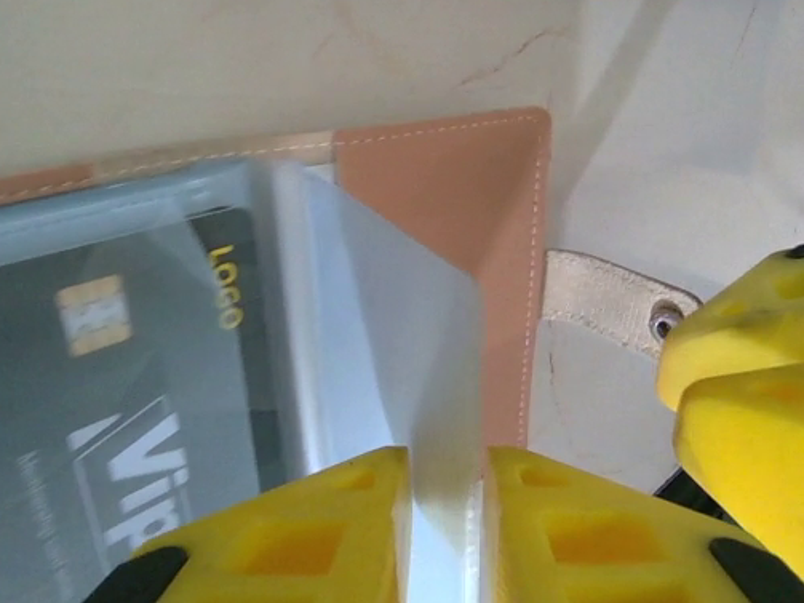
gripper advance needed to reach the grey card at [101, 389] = 0.007 m
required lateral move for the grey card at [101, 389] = left
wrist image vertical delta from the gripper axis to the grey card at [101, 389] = 0.010 m up
